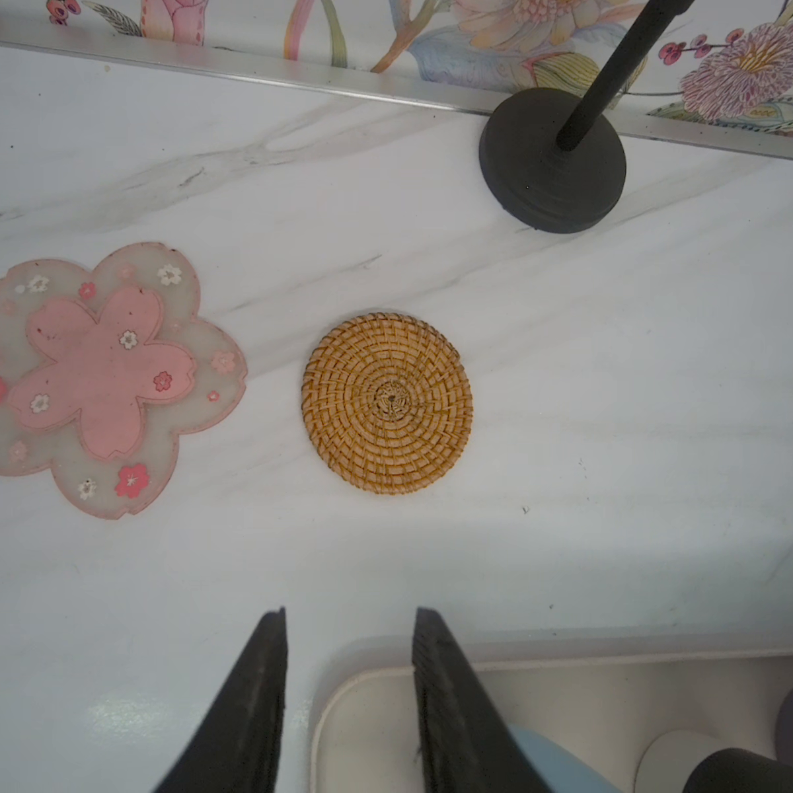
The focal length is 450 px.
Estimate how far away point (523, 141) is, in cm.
32.4
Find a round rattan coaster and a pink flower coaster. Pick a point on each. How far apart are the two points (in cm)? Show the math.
Round rattan coaster: at (387, 400), depth ≈ 27.4 cm
Pink flower coaster: at (110, 375), depth ≈ 25.9 cm
Gap in the image plane ≈ 16.3 cm
Depth gap = 27.4 - 25.9 = 1.5 cm
Distance = √(gap in the image plane² + depth gap²) = √(16.3² + 1.5²) = 16.4 cm
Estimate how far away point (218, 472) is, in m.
0.256
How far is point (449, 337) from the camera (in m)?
0.297
